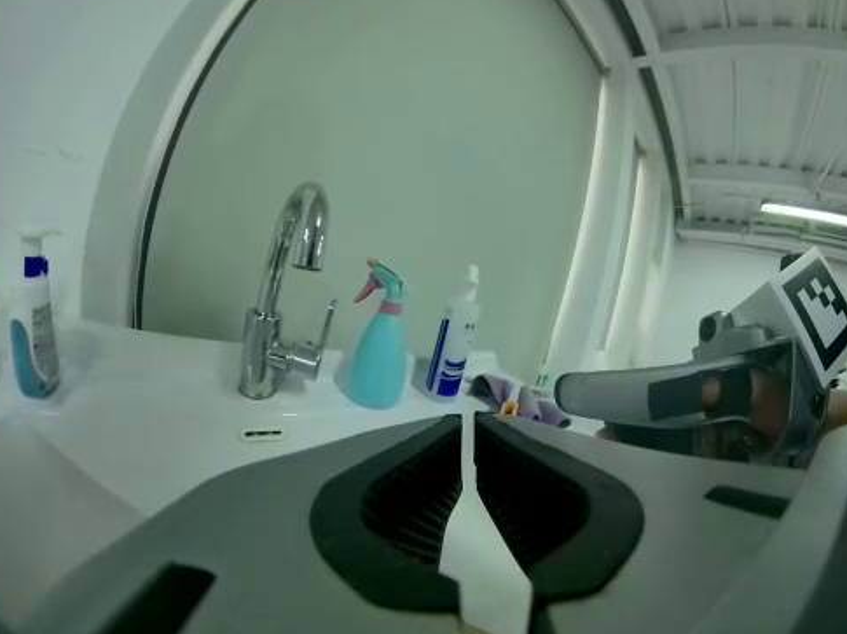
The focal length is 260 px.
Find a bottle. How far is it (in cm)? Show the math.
Location: (372, 346)
Edges: (370, 408), (391, 271)
Apparent span = √((391 − 370)² + (408 − 271)²) = 139 px
Actual span ≈ 19.6 cm
Depth = focal length × actual span / apparent span = 260 × 19.6 / 139 = 36.7 cm
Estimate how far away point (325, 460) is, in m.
0.068
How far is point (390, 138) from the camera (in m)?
0.589
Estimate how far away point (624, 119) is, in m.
1.246
